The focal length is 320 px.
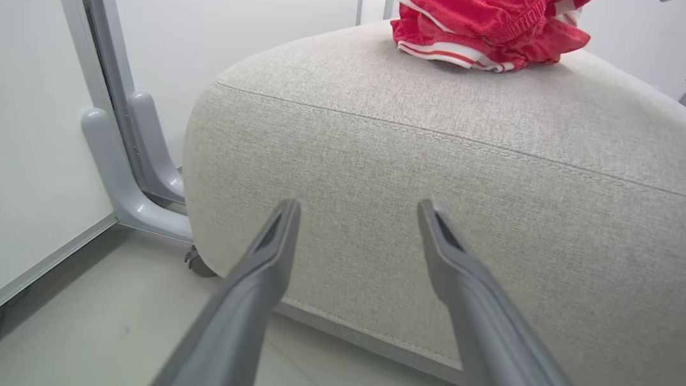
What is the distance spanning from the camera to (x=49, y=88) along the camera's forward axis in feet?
1.267

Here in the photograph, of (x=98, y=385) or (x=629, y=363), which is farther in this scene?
(x=98, y=385)

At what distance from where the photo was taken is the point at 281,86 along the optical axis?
279 millimetres

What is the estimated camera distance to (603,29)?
1032mm

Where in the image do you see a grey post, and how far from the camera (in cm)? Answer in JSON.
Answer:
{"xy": [132, 158], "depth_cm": 53.0}

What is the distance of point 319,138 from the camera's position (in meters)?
0.253

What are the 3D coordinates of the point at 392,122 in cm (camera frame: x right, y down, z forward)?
(3.8, -5.5, 23.9)

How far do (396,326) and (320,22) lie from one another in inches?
39.92

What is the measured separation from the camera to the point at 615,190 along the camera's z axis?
0.627ft

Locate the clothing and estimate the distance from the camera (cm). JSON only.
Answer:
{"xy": [490, 10], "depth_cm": 23.3}

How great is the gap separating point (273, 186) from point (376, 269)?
11.5cm

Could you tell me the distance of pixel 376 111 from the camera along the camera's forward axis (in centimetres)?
24.6

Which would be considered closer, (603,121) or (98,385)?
(603,121)

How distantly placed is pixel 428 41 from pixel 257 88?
0.162m

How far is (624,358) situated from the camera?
8.48 inches

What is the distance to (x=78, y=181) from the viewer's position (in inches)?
17.71

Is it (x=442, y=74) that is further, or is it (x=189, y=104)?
(x=189, y=104)

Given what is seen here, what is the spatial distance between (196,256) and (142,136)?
0.709 feet

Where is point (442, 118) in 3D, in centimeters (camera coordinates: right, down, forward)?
(7.6, -5.7, 23.2)
